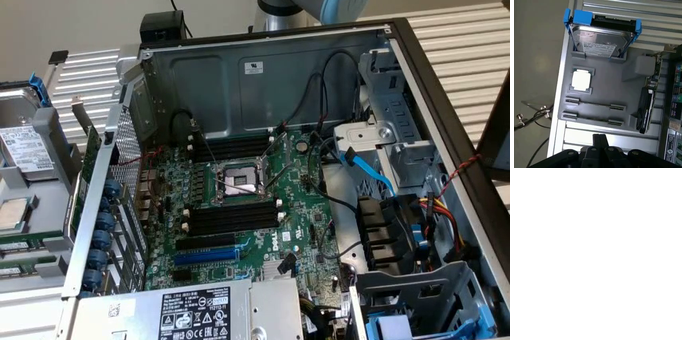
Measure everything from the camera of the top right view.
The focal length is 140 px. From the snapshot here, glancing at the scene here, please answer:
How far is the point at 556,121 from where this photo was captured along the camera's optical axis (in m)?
0.339

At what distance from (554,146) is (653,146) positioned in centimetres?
25.0

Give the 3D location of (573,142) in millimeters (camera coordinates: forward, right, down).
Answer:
(341, -61, 149)

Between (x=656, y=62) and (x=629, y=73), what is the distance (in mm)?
58

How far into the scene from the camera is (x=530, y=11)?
1.238 m

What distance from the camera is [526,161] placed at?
3.743 ft

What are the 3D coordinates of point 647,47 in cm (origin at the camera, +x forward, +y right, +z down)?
(36.3, 12.6, -9.5)

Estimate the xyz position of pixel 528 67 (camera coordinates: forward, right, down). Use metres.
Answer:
(1.196, -0.629, -0.153)

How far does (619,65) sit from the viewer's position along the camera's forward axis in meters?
0.348

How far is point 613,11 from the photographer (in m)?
0.368

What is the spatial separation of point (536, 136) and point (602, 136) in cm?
122.2

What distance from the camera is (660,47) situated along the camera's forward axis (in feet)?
1.202

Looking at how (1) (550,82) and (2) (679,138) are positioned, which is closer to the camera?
(2) (679,138)

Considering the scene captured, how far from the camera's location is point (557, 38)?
48.02 inches

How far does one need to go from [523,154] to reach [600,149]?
1.346 m

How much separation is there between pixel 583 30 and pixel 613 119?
8.64 inches

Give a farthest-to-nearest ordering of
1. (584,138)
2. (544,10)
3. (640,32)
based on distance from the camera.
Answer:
(544,10) > (584,138) > (640,32)

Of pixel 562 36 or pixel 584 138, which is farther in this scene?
pixel 562 36

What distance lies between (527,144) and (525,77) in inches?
23.24

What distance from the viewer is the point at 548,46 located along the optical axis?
1214 mm

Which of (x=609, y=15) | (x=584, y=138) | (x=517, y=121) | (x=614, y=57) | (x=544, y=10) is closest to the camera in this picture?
(x=614, y=57)

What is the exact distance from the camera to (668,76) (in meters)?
0.349
